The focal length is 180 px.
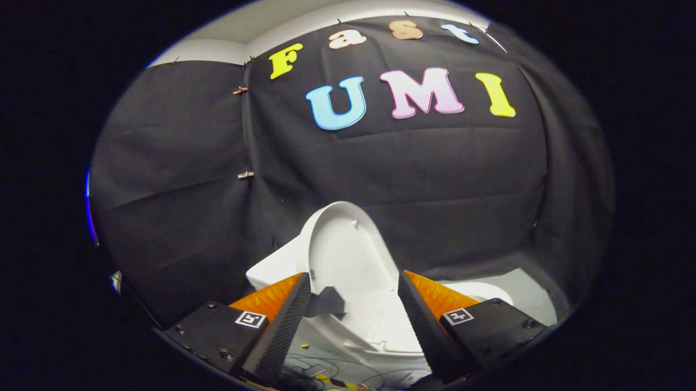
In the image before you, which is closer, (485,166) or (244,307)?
(244,307)

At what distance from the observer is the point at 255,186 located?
1.093m

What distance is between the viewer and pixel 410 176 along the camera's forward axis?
761 mm

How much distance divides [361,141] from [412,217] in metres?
0.470

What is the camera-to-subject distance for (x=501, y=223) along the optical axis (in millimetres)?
637

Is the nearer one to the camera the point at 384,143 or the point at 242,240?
the point at 384,143

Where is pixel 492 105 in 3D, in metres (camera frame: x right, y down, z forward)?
(0.659, -0.495, 0.532)

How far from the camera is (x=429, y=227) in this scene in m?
0.782

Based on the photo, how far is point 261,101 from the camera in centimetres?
100.0

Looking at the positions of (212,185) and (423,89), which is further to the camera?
(212,185)

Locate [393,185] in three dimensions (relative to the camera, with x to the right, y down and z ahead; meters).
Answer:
(0.205, -0.053, 0.799)

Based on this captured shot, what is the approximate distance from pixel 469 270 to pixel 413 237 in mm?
415

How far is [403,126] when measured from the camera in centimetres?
72.4

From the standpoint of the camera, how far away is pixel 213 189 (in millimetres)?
862

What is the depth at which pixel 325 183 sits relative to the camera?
921 millimetres

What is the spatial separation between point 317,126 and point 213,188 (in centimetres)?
72.5

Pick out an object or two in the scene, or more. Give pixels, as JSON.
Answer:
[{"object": "black cloth wall", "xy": [178, 207]}]

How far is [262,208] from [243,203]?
0.457 ft
